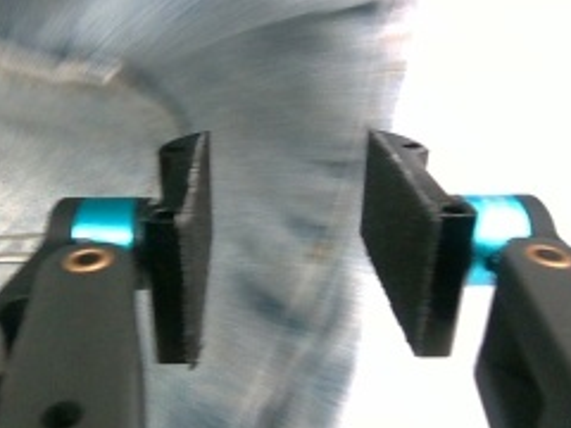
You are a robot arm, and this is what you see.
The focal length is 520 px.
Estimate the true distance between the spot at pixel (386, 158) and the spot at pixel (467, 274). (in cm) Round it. 3 cm.
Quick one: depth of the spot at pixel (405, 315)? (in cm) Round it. 10 cm.
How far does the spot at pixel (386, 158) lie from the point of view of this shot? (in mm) 103 mm.
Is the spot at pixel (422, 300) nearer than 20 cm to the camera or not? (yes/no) Yes.
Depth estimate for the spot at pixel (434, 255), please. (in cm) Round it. 8 cm.
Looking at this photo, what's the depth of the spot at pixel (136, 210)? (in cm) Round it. 8 cm.
